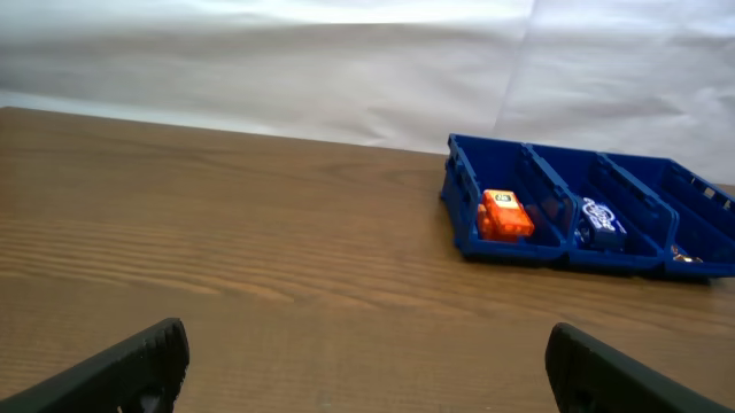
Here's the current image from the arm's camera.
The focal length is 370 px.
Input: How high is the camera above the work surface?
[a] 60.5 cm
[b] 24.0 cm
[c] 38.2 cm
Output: [b] 24.0 cm
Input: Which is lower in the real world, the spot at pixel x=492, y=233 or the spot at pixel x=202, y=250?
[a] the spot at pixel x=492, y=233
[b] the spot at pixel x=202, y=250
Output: [b] the spot at pixel x=202, y=250
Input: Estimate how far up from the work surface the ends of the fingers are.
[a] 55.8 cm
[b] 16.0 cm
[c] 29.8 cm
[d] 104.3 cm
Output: [b] 16.0 cm
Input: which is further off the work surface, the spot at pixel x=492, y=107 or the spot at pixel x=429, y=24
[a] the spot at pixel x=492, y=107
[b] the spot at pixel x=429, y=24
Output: [b] the spot at pixel x=429, y=24
